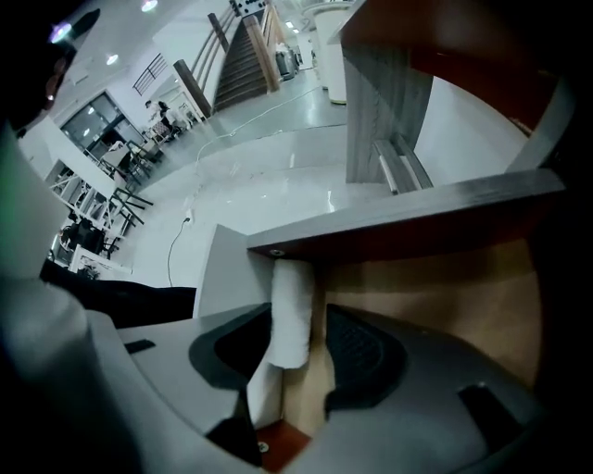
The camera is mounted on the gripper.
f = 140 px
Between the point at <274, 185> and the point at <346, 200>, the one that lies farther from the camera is the point at <274, 185>.
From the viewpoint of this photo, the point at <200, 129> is 1562 mm away.
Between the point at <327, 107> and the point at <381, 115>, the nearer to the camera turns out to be the point at <381, 115>.
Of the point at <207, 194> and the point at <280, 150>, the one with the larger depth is the point at <207, 194>.
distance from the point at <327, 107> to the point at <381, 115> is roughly 665 mm
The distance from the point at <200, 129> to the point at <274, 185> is 1962 mm.
